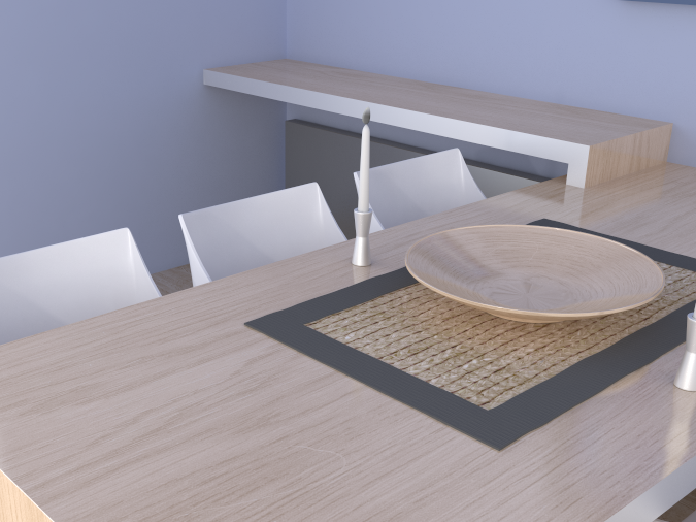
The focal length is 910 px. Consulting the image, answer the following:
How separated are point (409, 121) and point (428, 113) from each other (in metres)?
0.08

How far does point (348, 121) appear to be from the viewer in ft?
12.9

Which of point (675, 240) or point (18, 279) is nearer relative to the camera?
point (18, 279)

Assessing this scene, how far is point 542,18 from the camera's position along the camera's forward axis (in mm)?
3170

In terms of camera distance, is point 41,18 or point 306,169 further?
point 306,169

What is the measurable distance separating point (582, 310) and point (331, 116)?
2.42 meters

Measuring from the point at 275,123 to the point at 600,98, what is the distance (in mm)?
1603

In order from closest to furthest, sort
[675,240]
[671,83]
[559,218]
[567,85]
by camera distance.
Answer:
1. [675,240]
2. [559,218]
3. [671,83]
4. [567,85]

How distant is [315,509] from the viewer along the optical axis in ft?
3.90

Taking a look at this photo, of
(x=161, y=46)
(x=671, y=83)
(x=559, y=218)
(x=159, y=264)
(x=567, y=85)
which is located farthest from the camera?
(x=159, y=264)

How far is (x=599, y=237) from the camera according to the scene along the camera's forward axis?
2.00 metres

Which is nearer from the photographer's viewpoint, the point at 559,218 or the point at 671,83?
the point at 559,218

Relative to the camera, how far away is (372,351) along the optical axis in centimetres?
163

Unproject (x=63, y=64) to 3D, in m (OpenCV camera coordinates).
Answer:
(-1.06, -0.73, 3.38)

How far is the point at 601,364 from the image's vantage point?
1.61m

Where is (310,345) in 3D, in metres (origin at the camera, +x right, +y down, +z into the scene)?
(-0.07, 0.15, 1.64)

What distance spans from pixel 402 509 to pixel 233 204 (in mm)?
1249

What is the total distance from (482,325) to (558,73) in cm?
167

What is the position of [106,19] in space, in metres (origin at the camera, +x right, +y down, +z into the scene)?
(-0.92, -0.92, 3.46)

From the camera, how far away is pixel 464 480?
4.16 ft

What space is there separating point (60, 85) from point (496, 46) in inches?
63.2

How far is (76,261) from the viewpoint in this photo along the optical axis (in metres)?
1.99

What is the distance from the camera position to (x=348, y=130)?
13.0 feet
